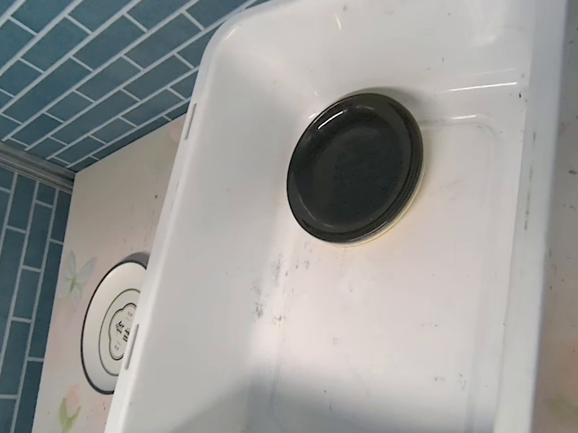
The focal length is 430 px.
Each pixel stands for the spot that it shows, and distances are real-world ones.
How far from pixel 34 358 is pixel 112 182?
33.6cm

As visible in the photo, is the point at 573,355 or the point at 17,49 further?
the point at 17,49

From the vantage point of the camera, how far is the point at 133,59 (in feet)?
2.040

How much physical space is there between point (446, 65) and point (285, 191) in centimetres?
19.5

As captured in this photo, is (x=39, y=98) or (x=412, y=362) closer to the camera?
(x=412, y=362)

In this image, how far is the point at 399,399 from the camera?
0.374 m

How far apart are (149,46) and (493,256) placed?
501 mm

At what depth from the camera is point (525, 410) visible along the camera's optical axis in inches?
8.10

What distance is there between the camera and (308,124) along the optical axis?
0.519 m

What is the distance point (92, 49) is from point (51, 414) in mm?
532

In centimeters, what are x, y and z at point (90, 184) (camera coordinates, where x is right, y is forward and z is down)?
(-37.9, 82.0, -5.4)

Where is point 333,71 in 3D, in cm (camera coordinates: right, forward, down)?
(4.7, 46.3, -14.2)

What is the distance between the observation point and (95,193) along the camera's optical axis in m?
0.798

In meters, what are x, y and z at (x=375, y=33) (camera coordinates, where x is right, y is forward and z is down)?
(0.079, 0.403, -0.155)

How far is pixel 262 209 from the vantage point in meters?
0.494

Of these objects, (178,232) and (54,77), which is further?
(54,77)

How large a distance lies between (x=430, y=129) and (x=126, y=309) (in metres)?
0.481

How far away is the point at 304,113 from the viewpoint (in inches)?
20.23

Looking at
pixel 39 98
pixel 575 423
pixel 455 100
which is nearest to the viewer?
pixel 575 423

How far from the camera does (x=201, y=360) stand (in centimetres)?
42.2

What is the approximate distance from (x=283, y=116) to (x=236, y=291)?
0.196 m

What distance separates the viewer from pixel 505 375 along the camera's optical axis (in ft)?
0.708

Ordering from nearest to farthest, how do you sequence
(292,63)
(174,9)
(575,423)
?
(575,423) < (292,63) < (174,9)
